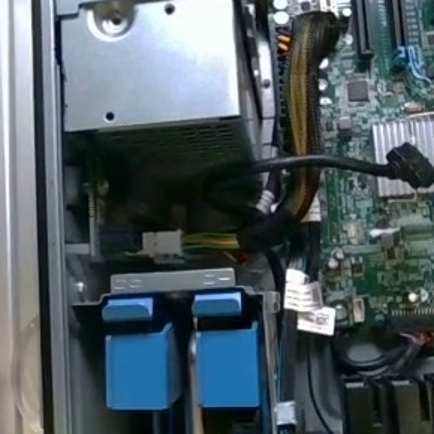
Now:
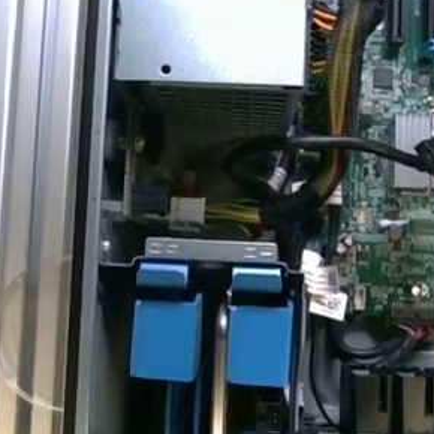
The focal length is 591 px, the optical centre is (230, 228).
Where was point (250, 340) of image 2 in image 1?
[218, 363]
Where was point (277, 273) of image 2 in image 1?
[236, 296]
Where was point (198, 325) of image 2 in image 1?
[170, 353]
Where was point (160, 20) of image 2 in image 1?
[101, 71]
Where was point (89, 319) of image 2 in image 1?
[59, 358]
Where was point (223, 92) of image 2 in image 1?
[168, 129]
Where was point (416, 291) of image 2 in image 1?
[414, 297]
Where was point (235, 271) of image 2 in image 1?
[196, 298]
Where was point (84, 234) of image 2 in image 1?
[48, 278]
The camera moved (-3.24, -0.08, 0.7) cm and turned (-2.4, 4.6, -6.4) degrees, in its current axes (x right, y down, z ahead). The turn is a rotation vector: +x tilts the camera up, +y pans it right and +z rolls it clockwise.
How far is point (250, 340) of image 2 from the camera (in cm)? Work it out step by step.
Match in image 1: (218, 363)
Lens distortion: small
Without the rotation = (218, 363) rotated by (2.4, -4.6, 6.4) degrees = (157, 333)
Shift in x = 157 - 250 = -93 px
Pixels from centre = 157 - 230 = -73 px
Depth = (focal length * move right - pixels from centre * move ahead) / shift = (591 * (-3.24) - (-73) * 0.7) / (-93) = (-1914.84 - (-51.1)) / (-93) = -1863.74 / (-93) = 20.0 cm
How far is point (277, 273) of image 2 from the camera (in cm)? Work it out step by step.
Match in image 1: (236, 296)
Lens distortion: small
Without the rotation = (236, 296) rotated by (2.4, -4.6, 6.4) degrees = (182, 269)
Shift in x = 182 - 277 = -95 px
Pixels from centre = 182 - 230 = -48 px
Depth = (focal length * move right - pixels from centre * move ahead) / shift = (591 * (-3.24) - (-48) * 0.7) / (-95) = (-1914.84 - (-33.6)) / (-95) = -1881.24 / (-95) = 19.8 cm
